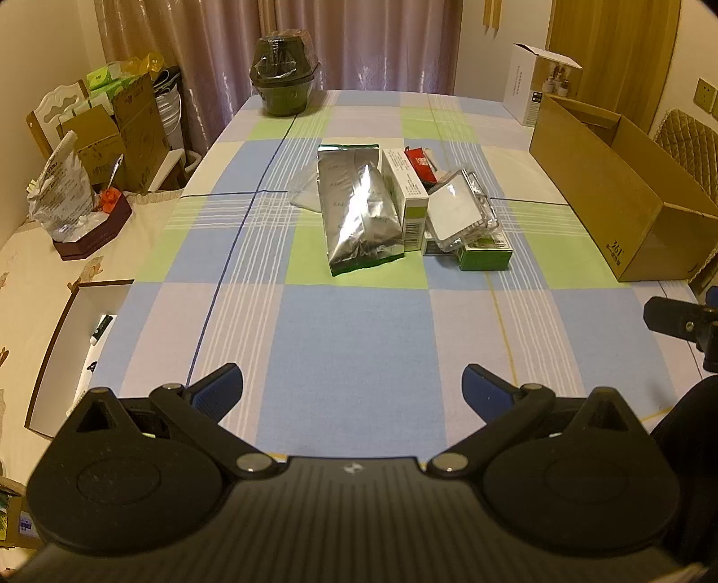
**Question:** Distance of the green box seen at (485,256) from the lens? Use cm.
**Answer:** Its depth is about 33.5 cm.

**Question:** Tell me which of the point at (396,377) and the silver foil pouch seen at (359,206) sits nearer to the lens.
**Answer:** The closer one is the point at (396,377).

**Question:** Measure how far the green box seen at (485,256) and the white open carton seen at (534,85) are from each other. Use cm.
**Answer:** It's about 52.4 cm.

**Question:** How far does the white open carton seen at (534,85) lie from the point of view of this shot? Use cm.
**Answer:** Its depth is about 55.2 cm.

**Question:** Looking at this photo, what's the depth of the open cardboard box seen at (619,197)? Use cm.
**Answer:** It's about 31.5 cm away.

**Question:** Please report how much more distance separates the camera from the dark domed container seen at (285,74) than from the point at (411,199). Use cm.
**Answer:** About 21.6 cm.

